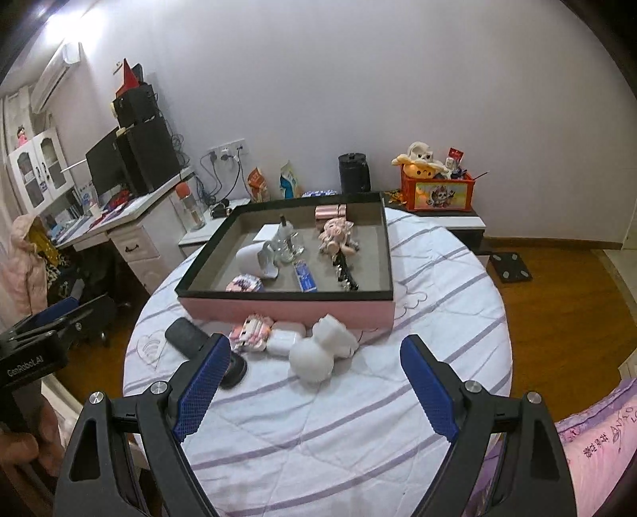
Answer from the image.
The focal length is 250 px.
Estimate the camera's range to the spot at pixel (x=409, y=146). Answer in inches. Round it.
40
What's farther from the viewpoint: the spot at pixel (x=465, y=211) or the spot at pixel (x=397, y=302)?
spot at pixel (x=465, y=211)
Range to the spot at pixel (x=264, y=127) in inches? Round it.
42
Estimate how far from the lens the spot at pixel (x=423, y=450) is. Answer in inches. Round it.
6
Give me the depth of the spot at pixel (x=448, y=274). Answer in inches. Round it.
12
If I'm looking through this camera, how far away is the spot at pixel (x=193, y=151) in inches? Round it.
46
